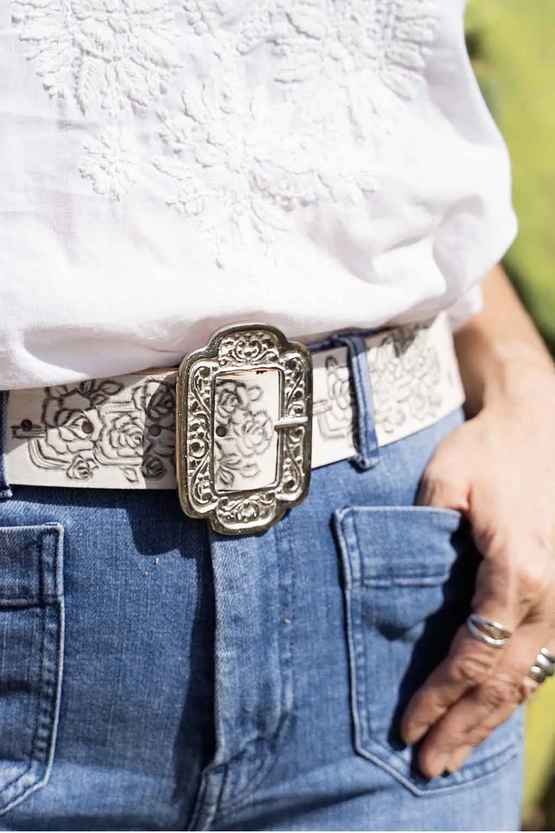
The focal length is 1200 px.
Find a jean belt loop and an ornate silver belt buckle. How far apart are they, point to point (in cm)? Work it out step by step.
Jean belt loop: pixel (361, 402), depth: about 50.2 cm
Ornate silver belt buckle: pixel (244, 429), depth: about 46.8 cm
Offset across the image: about 4.9 cm
Depth offset = 50.2 - 46.8 = 3.4 cm
Total distance = sqrt(offset across the image^2 + depth offset^2) = sqrt(4.9^2 + 3.4^2) = 6.0 cm
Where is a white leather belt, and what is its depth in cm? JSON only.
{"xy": [231, 421], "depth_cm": 46.6}
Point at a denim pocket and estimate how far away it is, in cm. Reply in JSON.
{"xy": [407, 629], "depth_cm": 52.3}
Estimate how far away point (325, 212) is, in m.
0.478
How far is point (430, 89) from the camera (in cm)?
50.1
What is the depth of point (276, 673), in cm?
48.8
